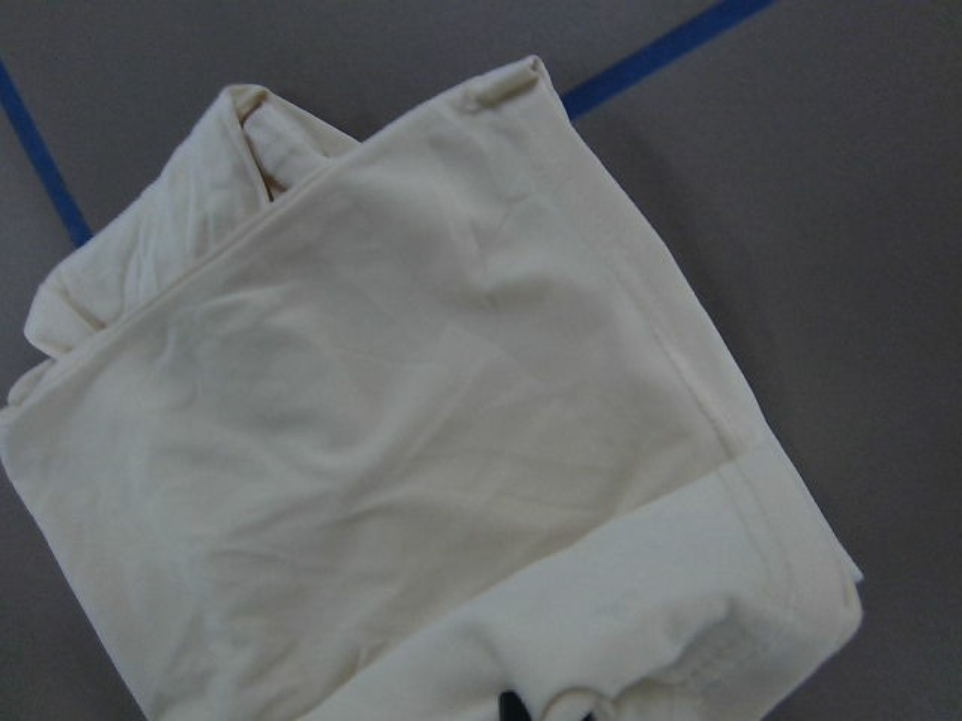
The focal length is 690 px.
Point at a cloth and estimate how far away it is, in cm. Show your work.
Location: (388, 431)
Opposite edges: (99, 633), (687, 288)
Apparent span = √((687 - 99)² + (633 - 288)²) = 682 px
Actual span ≈ 28.7 cm
Depth = focal length × actual span / apparent span = 690 × 28.7 / 682 = 29.0 cm
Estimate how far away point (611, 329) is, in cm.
26.1
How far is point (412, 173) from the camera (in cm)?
25.8
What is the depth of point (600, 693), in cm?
17.2
